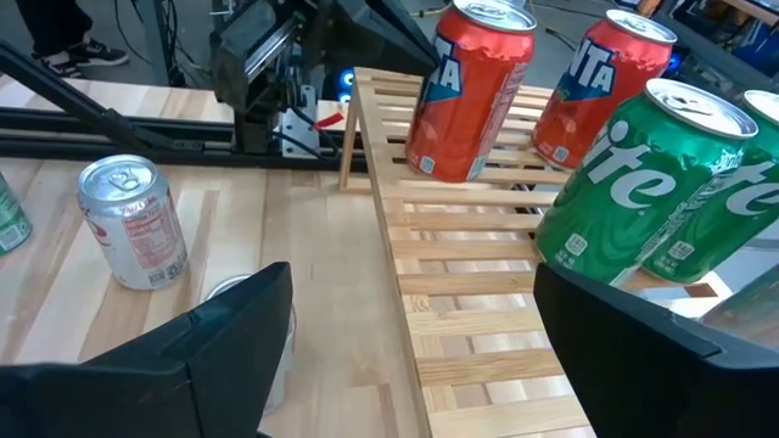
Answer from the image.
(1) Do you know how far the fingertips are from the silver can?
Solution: 29.2 centimetres
